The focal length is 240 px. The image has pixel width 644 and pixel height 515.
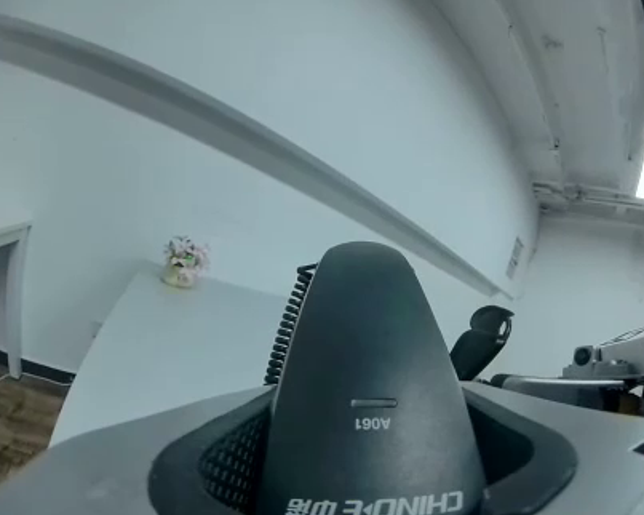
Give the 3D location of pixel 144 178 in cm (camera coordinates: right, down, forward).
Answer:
(-71.6, -31.5, 86.2)

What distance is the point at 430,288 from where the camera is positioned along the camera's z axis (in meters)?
1.86

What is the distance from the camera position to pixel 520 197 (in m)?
2.21

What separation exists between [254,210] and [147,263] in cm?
51.3

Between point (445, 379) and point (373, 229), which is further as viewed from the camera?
point (373, 229)

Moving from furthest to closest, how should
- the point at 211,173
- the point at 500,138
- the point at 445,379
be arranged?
the point at 500,138 → the point at 211,173 → the point at 445,379

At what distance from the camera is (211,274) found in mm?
1076

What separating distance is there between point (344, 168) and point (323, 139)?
166 mm

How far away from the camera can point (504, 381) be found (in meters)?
0.12

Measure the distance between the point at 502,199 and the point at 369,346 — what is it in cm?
264.0

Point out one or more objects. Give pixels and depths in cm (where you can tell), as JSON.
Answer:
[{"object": "cord", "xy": [286, 323]}, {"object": "handset", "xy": [366, 421], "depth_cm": 7.5}]

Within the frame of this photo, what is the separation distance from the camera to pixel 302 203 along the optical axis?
120.6cm

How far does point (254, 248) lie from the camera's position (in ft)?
3.76

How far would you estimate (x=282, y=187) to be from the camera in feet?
3.74

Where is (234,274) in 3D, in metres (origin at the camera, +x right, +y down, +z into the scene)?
(-0.414, 0.077, 1.123)

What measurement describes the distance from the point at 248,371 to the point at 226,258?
691mm

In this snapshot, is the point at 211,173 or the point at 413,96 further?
the point at 413,96

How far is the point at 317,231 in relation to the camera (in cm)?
127.4
